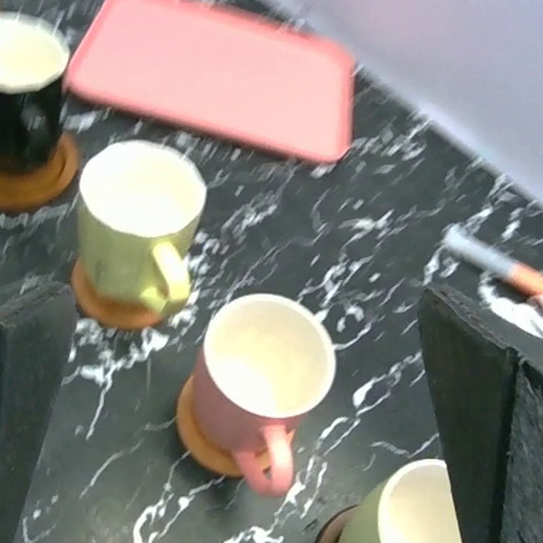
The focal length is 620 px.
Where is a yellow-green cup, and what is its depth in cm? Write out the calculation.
Position in the image: (142, 188)
Endpoints: (124, 302), (150, 142)
Apparent span = √((150 - 124)² + (302 - 142)²) = 162 px
Physical span ≈ 11.9 cm
Distance from the camera = focal length × physical span / apparent span = 620 × 11.9 / 162 = 45.5 cm
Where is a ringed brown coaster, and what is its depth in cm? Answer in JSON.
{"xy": [9, 192], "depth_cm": 52.0}
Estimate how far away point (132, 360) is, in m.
0.47
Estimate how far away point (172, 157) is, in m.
0.44
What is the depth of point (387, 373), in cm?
52.0
